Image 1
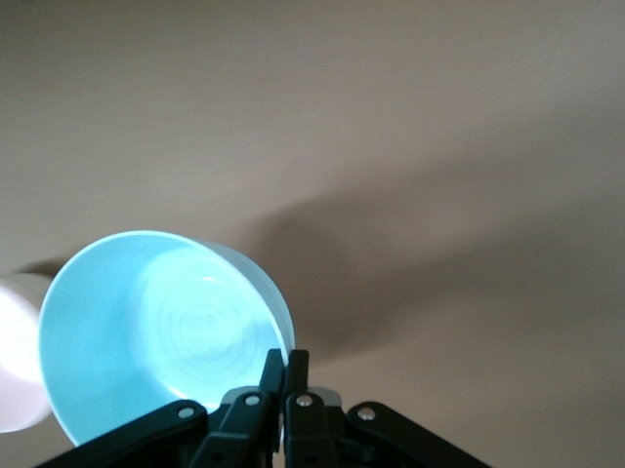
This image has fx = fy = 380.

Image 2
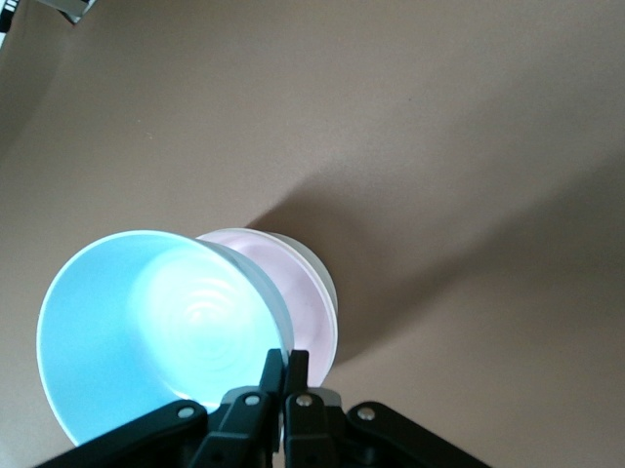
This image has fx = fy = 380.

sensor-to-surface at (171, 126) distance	0.277 metres
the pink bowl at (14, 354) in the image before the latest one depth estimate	0.264 metres
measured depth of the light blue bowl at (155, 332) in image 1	0.192 metres
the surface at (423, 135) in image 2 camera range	0.227 metres
